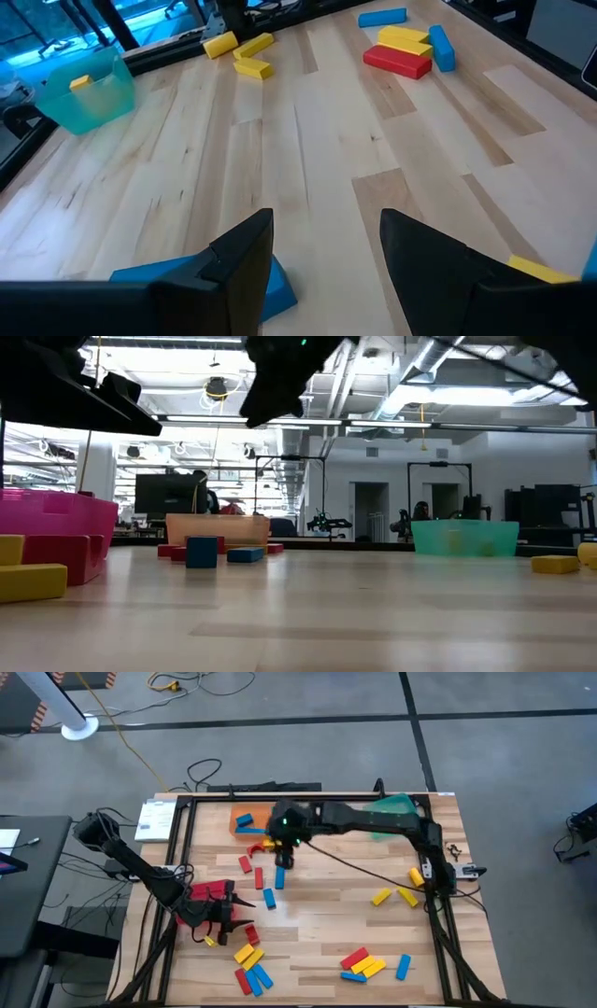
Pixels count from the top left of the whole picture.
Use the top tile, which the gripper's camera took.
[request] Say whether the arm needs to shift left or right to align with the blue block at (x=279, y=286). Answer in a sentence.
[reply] To grasp the blue block at (x=279, y=286), the jaws have to slide left.
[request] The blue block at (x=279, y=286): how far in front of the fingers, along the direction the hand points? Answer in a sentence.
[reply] The gripper's remaining advance to be level with the blue block at (x=279, y=286) is 0.062 meters.
